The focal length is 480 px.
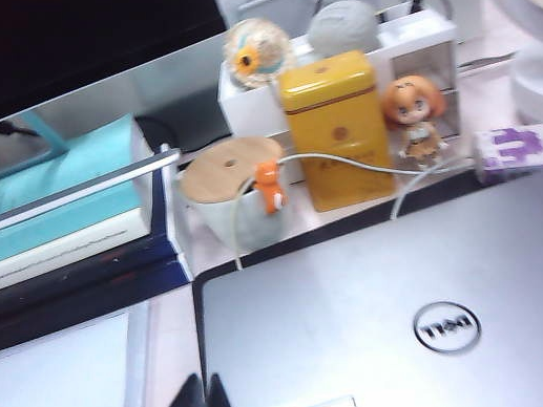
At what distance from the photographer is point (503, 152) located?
1.398ft

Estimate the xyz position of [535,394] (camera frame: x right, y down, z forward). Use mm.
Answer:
(142, 103, 266)

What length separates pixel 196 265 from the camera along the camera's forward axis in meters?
0.473

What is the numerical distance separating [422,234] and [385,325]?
0.091m

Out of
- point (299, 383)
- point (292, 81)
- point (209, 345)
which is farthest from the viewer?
point (292, 81)

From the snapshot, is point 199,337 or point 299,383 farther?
point 199,337

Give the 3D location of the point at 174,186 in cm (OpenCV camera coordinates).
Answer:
(-11.0, -2.0, 54.0)

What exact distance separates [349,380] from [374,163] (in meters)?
0.217

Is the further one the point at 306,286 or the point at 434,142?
the point at 434,142

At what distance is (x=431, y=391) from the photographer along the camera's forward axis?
282 mm

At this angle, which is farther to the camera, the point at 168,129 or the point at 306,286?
the point at 168,129

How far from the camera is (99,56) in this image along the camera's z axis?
438mm

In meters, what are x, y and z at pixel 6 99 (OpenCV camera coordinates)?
(-0.246, -0.097, 0.435)

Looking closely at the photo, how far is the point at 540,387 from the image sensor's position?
10.55 inches

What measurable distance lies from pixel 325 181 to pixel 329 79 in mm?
100

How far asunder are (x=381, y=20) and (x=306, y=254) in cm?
28.6

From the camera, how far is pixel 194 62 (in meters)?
0.632

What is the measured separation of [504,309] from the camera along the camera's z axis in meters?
0.310

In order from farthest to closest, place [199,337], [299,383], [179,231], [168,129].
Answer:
1. [168,129]
2. [179,231]
3. [199,337]
4. [299,383]

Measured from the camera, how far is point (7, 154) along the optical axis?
567 millimetres

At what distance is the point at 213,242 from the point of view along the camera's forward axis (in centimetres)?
49.6

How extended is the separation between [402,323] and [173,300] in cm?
21.4

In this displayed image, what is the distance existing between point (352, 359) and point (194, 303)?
0.554ft
